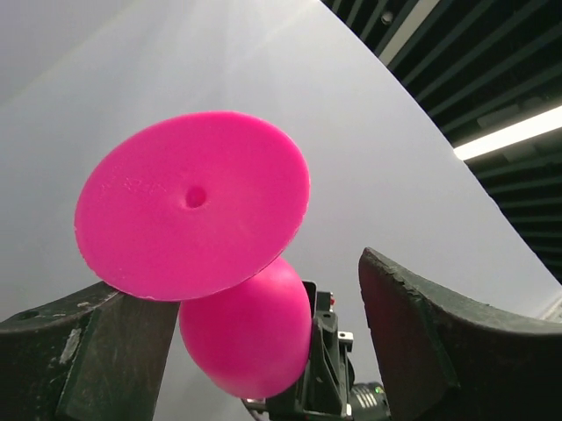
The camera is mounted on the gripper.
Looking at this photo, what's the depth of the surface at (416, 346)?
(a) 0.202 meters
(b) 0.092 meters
b
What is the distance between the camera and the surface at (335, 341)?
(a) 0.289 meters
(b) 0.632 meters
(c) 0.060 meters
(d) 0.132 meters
a
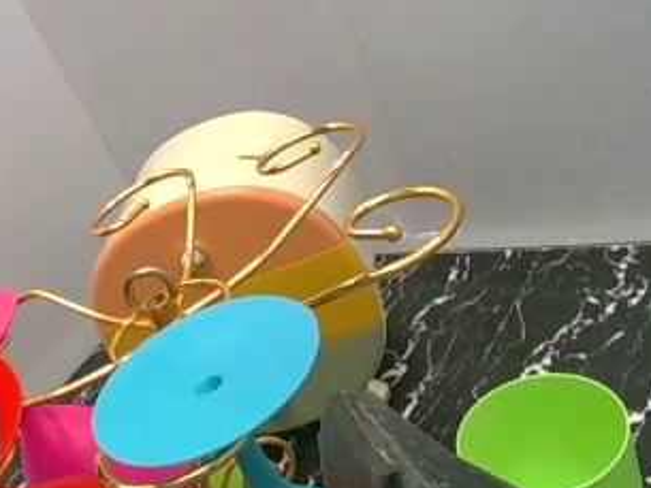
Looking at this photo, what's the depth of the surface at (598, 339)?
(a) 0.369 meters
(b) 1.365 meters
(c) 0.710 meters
c
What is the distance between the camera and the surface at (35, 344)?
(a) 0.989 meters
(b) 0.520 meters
a
